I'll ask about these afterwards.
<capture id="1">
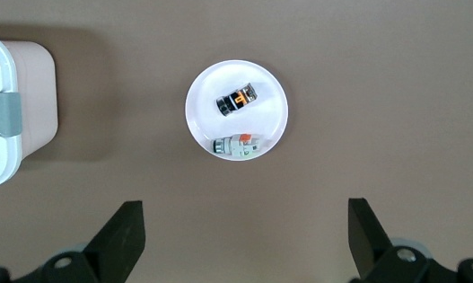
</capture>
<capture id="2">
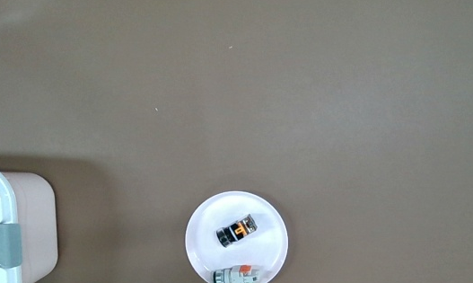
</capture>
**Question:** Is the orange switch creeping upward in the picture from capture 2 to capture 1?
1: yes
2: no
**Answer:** 1

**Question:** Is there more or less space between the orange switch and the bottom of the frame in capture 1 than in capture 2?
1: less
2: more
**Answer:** 2

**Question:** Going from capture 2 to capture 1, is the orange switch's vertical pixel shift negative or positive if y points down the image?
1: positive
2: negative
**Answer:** 2

